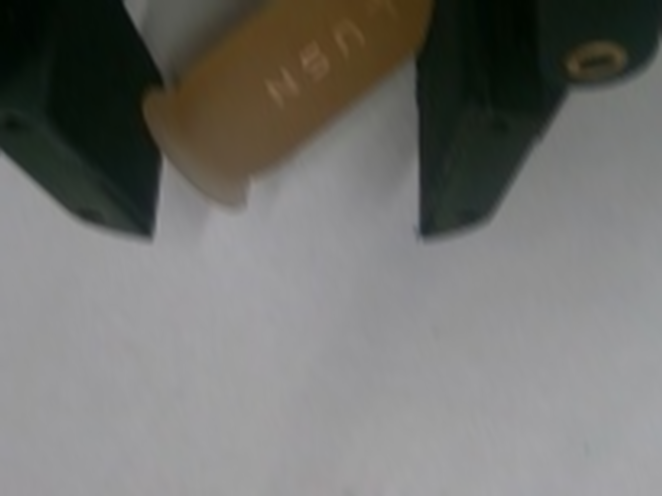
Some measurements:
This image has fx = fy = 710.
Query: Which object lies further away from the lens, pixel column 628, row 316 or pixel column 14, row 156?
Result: Pixel column 628, row 316.
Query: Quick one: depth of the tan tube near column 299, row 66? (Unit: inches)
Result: 3.3 inches or so.
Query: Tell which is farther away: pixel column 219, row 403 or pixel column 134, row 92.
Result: Pixel column 219, row 403 is the farther one.
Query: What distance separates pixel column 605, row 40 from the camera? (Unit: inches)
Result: The depth is 2.4 inches.
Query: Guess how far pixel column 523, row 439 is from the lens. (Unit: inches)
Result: It's 5.4 inches away.
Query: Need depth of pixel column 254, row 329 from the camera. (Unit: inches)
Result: Depth: 5.1 inches.
